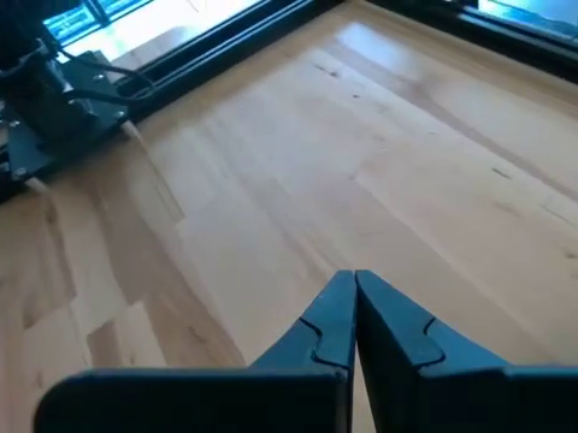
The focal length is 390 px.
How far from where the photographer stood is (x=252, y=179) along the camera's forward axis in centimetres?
33.0

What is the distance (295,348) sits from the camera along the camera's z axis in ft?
0.21

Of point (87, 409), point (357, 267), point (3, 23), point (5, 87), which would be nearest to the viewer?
point (87, 409)

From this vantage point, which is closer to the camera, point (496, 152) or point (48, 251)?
point (496, 152)

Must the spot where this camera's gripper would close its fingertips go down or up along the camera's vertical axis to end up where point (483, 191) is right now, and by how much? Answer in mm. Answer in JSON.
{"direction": "up", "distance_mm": 35}

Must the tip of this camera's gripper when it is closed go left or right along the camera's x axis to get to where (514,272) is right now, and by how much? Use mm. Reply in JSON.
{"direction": "right", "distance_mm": 112}

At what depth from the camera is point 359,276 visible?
0.10m

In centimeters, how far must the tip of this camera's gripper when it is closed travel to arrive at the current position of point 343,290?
2.2

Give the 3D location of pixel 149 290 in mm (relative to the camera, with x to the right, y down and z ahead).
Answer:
(-101, 54, 293)

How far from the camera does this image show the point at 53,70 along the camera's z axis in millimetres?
389

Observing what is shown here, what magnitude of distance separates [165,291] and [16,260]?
169mm

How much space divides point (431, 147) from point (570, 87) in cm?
12.0

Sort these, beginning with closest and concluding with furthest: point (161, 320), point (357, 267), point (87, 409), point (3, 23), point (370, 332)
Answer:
point (87, 409)
point (370, 332)
point (357, 267)
point (161, 320)
point (3, 23)

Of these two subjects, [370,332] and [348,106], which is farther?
[348,106]

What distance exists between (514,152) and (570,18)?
191.2cm

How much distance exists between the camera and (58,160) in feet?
1.33

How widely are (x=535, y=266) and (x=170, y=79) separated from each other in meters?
0.40

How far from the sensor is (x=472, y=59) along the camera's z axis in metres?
0.34

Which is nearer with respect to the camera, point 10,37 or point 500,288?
point 500,288

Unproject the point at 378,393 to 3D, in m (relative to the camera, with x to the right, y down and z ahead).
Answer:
(0.018, 0.036, 0.078)

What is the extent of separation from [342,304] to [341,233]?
192 mm

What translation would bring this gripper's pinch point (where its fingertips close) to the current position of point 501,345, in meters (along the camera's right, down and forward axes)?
(0.092, 0.050, 0.088)

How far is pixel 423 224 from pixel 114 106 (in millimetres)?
342

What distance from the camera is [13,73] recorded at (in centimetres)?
36.1

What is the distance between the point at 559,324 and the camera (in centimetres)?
19.2

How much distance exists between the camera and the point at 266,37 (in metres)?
0.46

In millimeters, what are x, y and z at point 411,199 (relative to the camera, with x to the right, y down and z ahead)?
(87, -12, 269)
